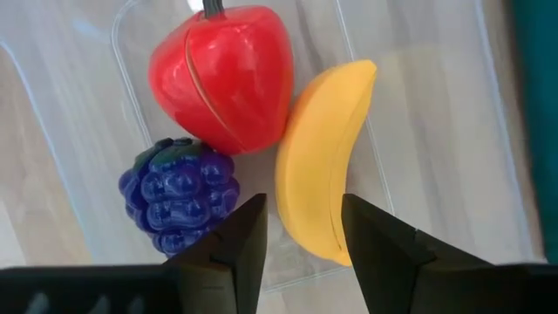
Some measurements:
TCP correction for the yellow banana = Right by 0.8 cm / up by 1.0 cm
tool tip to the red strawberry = 5.9 cm
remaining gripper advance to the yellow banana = 2.0 cm
